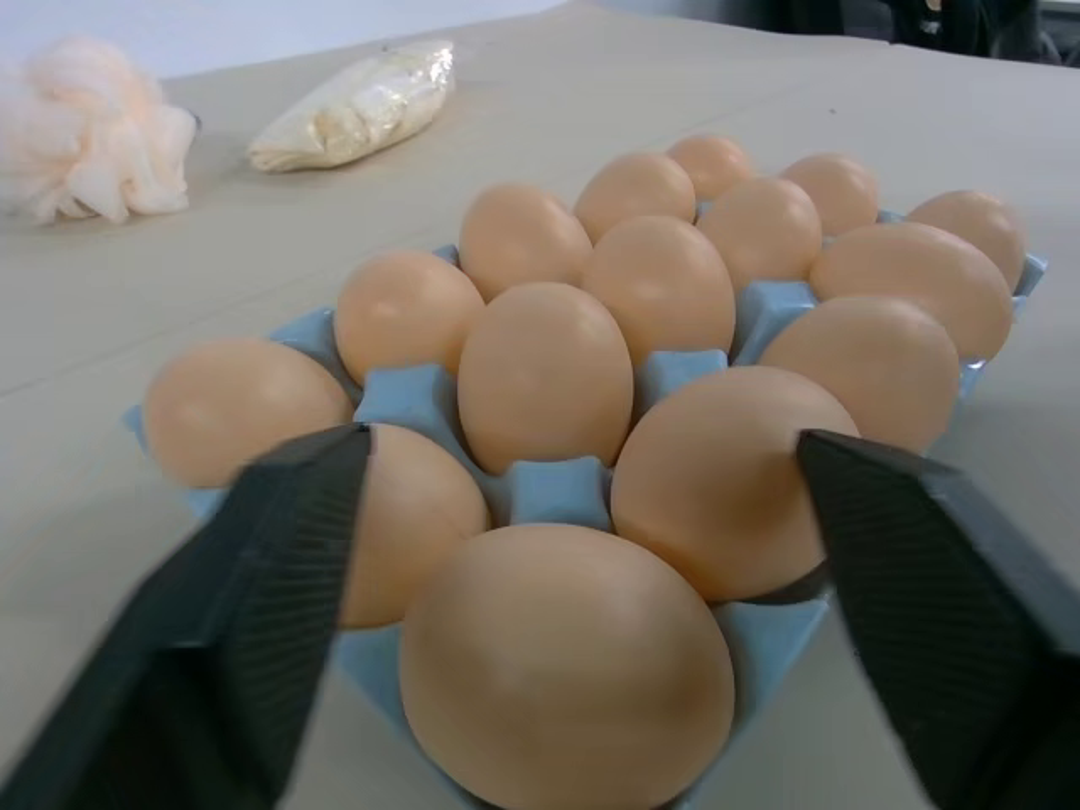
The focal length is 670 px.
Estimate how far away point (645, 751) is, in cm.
8.2
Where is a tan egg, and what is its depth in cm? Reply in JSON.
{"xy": [567, 679], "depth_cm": 8.3}
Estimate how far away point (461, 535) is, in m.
0.116
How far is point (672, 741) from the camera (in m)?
0.083
